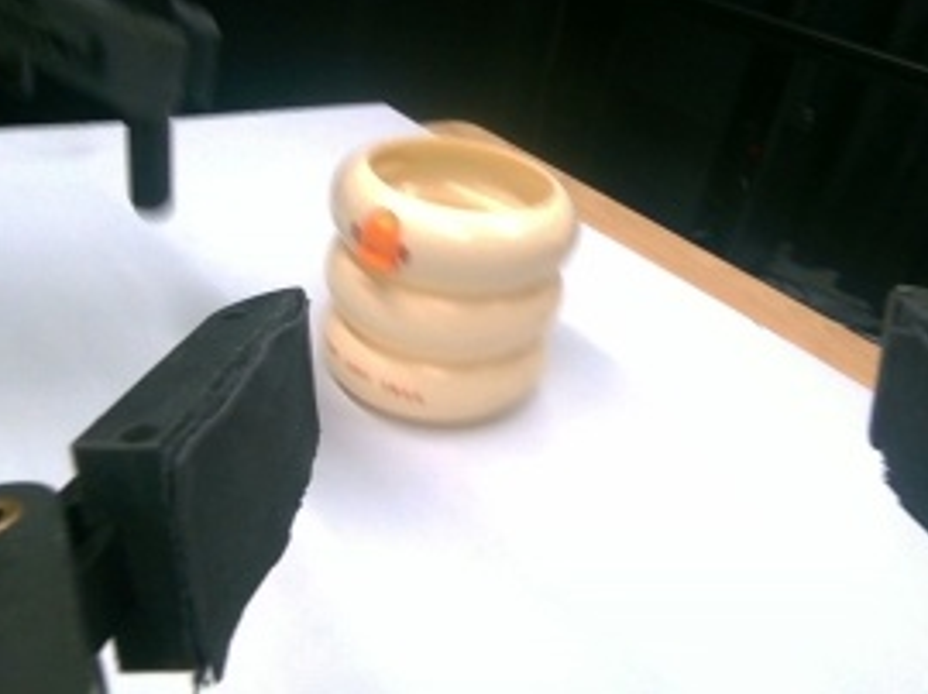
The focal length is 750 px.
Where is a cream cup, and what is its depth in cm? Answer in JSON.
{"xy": [462, 242], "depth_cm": 27.4}
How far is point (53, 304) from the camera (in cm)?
34.0
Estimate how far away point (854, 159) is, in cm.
154.6
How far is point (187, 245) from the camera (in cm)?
40.5
